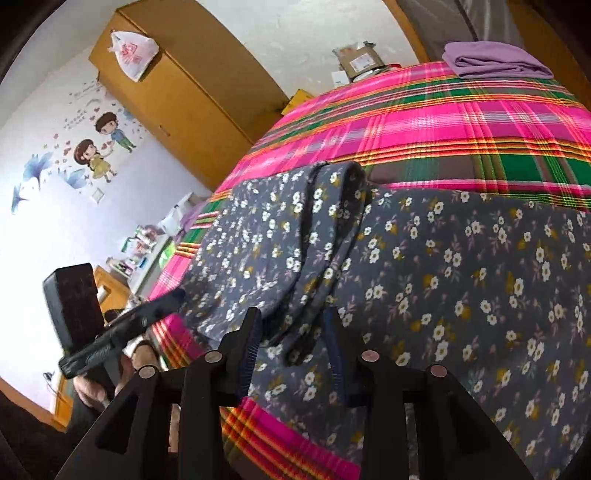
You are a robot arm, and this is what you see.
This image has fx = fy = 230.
Query: Measure how far point (224, 368) and the plaid bed at (443, 122) are from each other.
[A] 30.4 cm
[B] 14.1 cm
[C] 140.9 cm
[D] 65.5 cm
Result: [A] 30.4 cm
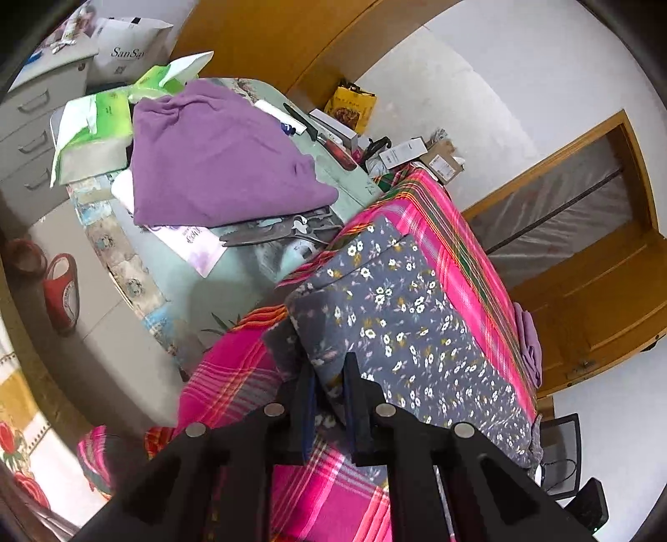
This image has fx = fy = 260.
Query: Measure how far point (547, 265) and the knife at (316, 133) are from each other.
[A] 29.9 cm
[B] 103.1 cm
[C] 55.5 cm
[D] 191.6 cm
Result: [D] 191.6 cm
